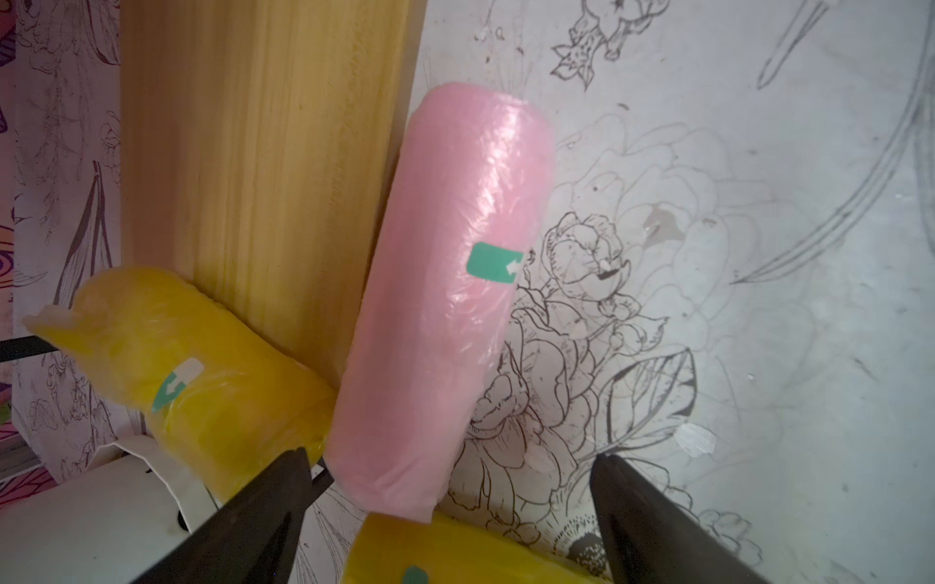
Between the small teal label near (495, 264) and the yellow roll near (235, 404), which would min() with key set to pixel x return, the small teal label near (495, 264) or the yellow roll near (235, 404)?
The yellow roll.
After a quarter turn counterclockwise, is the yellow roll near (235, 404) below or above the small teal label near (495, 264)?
Below.
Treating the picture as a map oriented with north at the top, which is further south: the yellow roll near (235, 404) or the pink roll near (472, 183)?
The yellow roll.
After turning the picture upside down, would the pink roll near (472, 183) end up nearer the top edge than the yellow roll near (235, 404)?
No.
